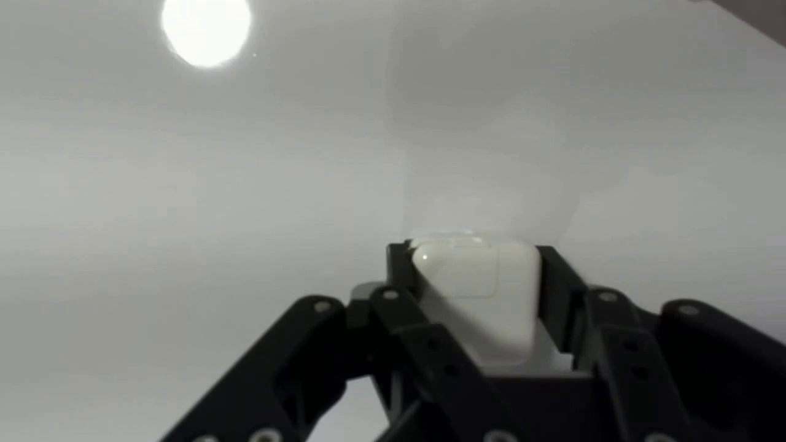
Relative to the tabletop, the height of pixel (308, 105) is 0 millimetres.
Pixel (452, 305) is 36 millimetres above the tabletop.
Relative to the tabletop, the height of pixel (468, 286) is 36 millimetres.
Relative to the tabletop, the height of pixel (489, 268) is 36 millimetres.
